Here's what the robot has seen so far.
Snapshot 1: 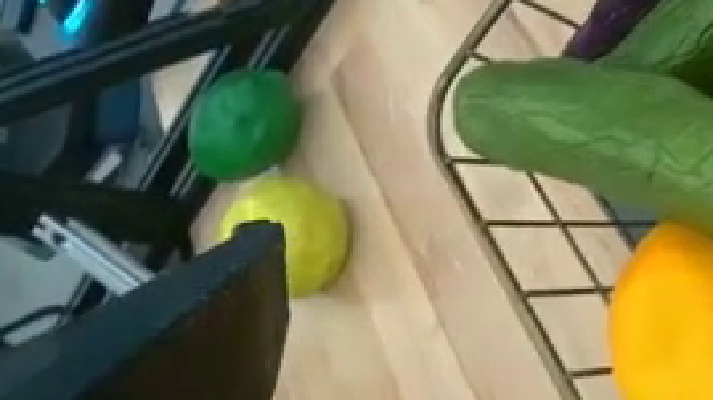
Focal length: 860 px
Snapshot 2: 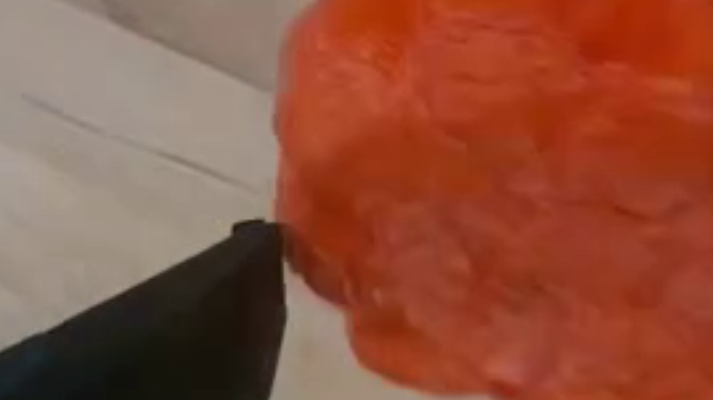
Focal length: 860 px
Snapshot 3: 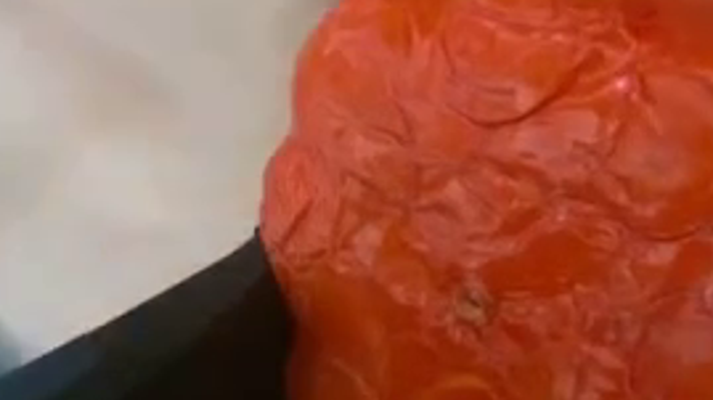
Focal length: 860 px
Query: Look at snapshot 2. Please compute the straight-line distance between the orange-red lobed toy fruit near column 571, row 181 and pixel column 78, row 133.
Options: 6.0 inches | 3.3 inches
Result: 6.0 inches
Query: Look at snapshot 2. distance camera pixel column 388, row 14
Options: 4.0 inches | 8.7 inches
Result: 4.0 inches
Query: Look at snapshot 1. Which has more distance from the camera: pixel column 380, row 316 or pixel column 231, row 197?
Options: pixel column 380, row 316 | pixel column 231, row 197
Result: pixel column 231, row 197
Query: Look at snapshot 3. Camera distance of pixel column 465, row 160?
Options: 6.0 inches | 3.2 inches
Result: 3.2 inches
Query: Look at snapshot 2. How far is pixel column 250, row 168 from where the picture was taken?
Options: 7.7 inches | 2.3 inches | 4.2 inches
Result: 7.7 inches
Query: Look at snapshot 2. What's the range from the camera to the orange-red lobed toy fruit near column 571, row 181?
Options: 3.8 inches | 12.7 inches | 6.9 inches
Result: 3.8 inches
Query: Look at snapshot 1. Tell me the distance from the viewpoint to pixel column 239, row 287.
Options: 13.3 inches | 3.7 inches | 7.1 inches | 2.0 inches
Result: 3.7 inches
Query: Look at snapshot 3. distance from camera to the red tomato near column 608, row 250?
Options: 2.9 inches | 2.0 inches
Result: 2.9 inches
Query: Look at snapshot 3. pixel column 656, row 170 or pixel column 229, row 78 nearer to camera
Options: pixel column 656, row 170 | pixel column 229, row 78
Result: pixel column 656, row 170
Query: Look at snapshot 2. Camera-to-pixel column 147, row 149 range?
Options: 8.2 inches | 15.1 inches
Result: 8.2 inches
